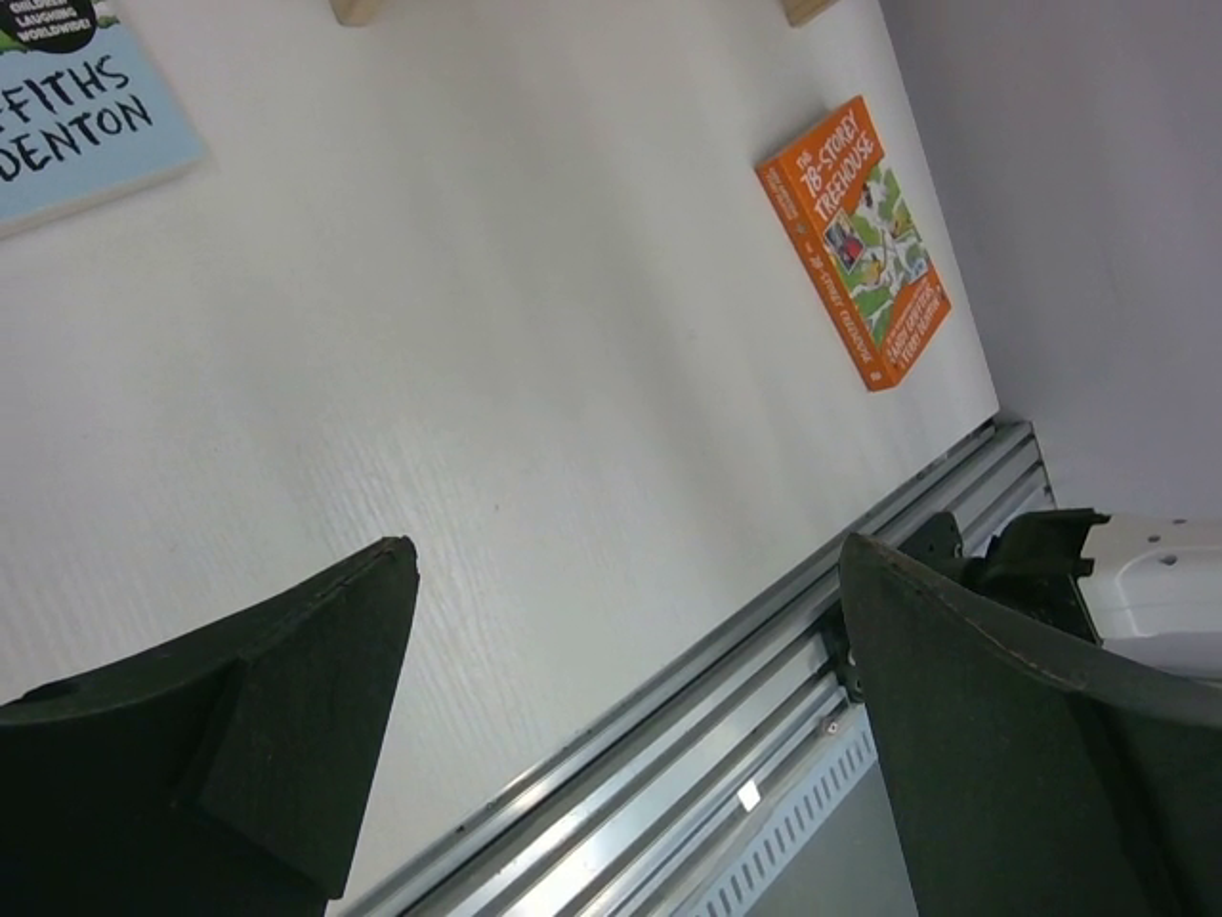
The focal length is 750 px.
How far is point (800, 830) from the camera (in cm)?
48.2
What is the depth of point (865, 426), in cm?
58.9
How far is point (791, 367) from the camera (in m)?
0.540
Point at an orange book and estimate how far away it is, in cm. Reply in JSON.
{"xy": [833, 190], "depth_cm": 55.9}
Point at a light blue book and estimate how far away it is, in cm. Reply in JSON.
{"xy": [96, 128], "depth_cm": 26.4}
